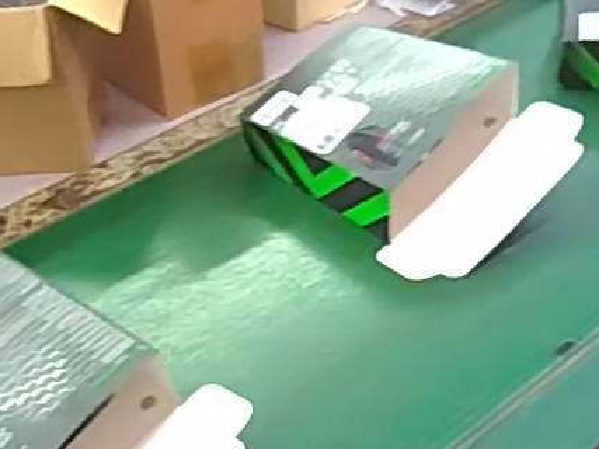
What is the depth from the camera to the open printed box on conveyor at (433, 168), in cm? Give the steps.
Opposite edges: (315, 49), (522, 222)
True size parallel to the image plane ≈ 23.4 cm
Apparent size = √((522 − 315)² + (222 − 49)²) = 270 px
Focal length ≈ 850 px
Distance from the camera = focal length × true size ÷ apparent size = 850 × 23.4 ÷ 270 = 73.7 cm
